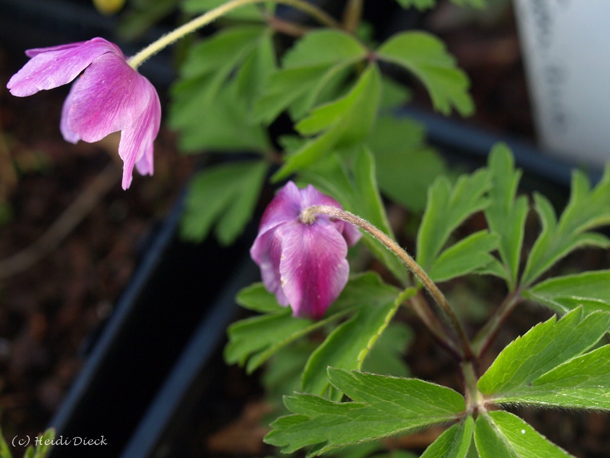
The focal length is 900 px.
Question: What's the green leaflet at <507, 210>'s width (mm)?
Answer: 9 mm

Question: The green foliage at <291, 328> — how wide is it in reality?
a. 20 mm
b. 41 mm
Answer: a

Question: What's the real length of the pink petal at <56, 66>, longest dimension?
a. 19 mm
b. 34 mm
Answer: a

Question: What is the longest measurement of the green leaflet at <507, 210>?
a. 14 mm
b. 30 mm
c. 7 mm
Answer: b

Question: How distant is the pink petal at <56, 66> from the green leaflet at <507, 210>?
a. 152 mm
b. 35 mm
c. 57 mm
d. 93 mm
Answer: d

